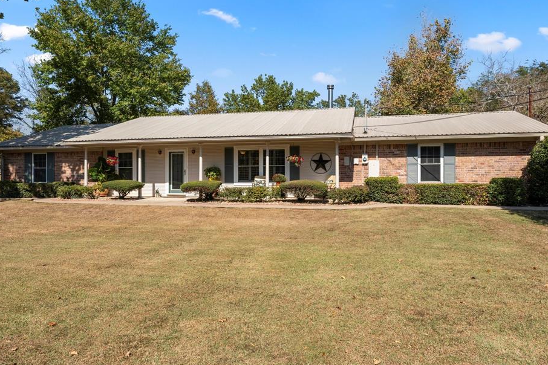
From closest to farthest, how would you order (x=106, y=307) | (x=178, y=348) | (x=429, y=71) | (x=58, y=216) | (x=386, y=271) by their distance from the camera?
(x=178, y=348)
(x=106, y=307)
(x=386, y=271)
(x=58, y=216)
(x=429, y=71)

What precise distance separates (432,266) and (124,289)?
15.3 feet

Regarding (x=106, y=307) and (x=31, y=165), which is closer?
(x=106, y=307)

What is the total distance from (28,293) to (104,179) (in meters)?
12.9

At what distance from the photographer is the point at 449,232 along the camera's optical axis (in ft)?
27.6

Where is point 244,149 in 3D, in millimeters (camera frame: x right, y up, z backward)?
(-1306, 1439, -15794)

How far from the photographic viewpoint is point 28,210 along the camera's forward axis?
1353 centimetres

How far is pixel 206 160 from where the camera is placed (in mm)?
16466

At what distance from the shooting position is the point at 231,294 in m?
4.73

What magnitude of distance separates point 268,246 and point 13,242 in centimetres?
606

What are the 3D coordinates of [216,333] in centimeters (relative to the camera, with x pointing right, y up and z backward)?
(-59, -154, -366)

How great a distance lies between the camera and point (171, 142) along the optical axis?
15.5m

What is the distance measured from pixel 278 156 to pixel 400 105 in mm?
16316

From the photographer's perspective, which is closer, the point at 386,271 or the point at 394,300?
the point at 394,300

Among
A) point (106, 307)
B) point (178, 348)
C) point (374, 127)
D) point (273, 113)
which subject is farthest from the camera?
point (273, 113)

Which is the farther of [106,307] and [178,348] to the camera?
[106,307]

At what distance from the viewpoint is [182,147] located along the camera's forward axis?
1679cm

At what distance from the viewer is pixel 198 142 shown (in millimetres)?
15159

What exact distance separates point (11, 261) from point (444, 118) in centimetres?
1747

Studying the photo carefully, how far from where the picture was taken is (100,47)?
84.6ft

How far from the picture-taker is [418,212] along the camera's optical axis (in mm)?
10806

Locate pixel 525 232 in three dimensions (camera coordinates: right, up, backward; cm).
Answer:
(574, -114, -820)

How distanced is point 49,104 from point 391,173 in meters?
24.7
